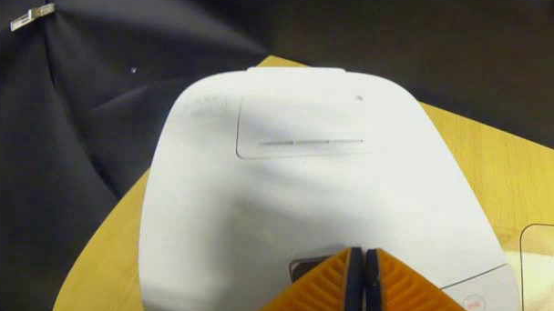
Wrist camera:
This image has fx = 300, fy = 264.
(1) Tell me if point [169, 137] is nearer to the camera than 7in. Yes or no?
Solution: No.
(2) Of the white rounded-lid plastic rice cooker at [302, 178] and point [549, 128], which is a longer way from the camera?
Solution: point [549, 128]
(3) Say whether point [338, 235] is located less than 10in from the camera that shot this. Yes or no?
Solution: Yes.
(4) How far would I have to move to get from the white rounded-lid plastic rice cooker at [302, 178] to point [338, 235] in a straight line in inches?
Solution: 2
